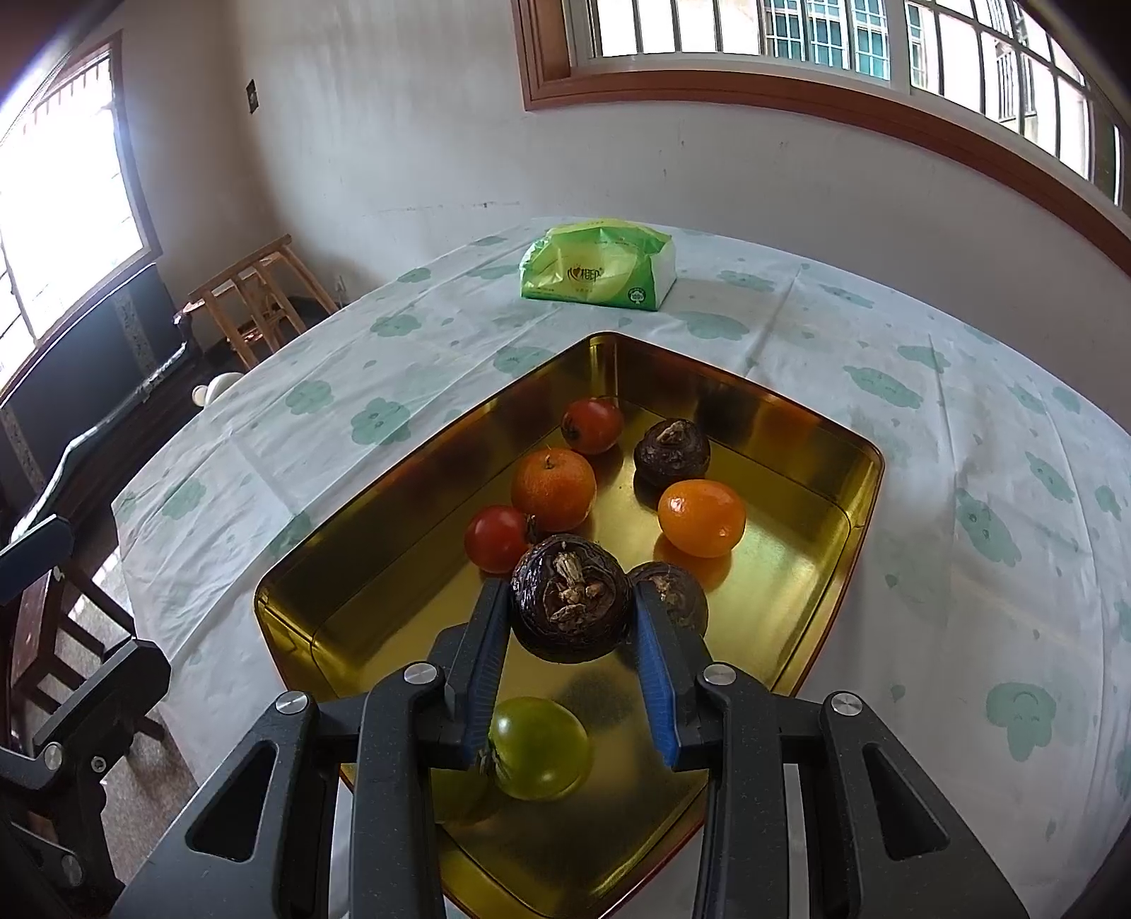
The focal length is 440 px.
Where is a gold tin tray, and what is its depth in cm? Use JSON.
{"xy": [359, 601], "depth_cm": 19.3}
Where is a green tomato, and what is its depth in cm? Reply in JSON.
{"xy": [539, 744], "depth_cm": 11.9}
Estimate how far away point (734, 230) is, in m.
0.682
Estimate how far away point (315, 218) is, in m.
1.519
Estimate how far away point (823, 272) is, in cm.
42.9
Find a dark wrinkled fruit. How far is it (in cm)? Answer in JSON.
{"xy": [571, 598], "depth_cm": 10.9}
